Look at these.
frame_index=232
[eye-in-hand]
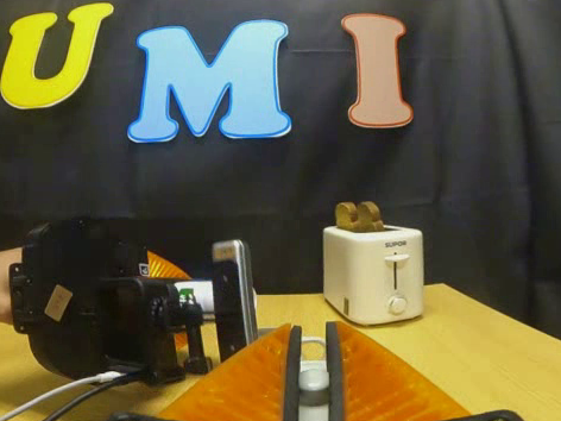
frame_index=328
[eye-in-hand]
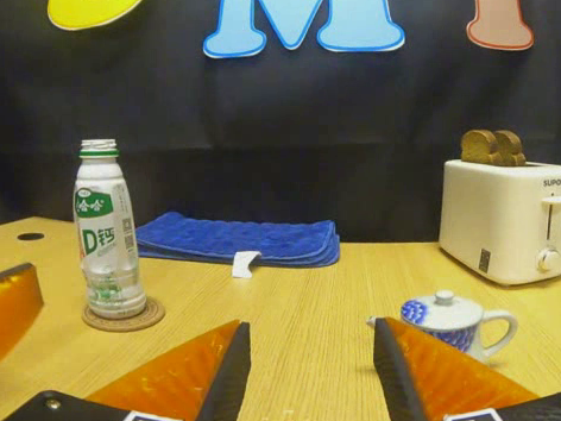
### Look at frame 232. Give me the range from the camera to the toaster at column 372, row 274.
54 cm

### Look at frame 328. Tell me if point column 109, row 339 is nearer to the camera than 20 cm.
No

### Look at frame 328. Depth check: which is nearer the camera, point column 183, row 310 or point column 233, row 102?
Point column 183, row 310

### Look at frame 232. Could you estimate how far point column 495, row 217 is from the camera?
70 cm

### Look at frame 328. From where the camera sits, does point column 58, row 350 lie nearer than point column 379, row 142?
Yes

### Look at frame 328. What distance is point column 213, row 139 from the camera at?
67 cm

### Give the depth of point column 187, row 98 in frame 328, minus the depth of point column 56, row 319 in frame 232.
46 cm

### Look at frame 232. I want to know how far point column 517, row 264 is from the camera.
64 cm

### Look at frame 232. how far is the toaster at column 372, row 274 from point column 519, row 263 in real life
35 cm

